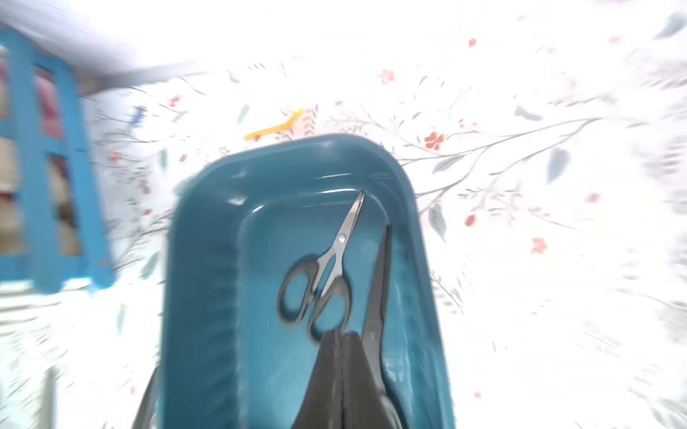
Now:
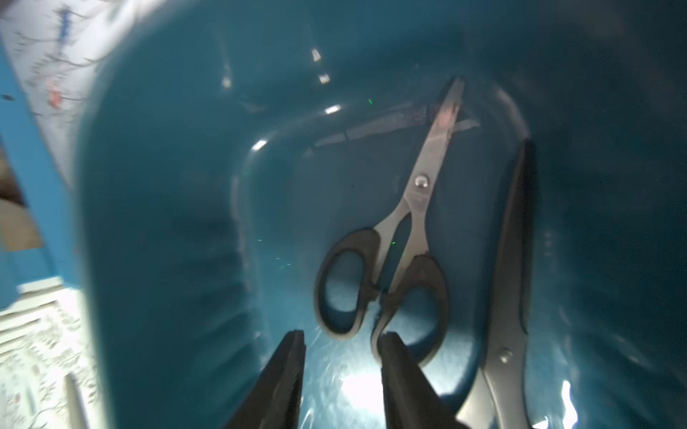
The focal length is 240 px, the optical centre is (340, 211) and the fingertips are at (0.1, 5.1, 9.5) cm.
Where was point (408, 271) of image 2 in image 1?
[332, 285]
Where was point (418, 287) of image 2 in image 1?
[336, 294]
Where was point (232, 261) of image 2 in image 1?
[232, 273]
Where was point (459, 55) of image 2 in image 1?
[364, 182]
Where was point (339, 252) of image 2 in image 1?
[295, 272]
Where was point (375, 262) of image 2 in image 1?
[315, 279]
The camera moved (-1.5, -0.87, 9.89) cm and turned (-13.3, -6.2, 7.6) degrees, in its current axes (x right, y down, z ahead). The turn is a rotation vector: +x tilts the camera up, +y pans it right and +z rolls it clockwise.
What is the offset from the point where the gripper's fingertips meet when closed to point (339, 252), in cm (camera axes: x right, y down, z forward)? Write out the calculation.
Same point in image 1: (295, 272)
Lens distortion: small, but non-square pixels can throw off triangulation
Depth by eye ≈ 12.3 cm
Right of the camera = (x - centre x) · depth / focal length = (339 - 340) · 12.3 / 240 = -0.1 cm
Down from the camera = (y - centre y) · depth / focal length = (252 - 211) · 12.3 / 240 = 2.1 cm
From the fingertips = (right, down, depth) - fingertips = (-0.1, 2.1, 12.3) - (0.1, 5.1, 9.5) = (-0.2, -3.0, 2.8) cm
Would closing now pinch that exact spot? no
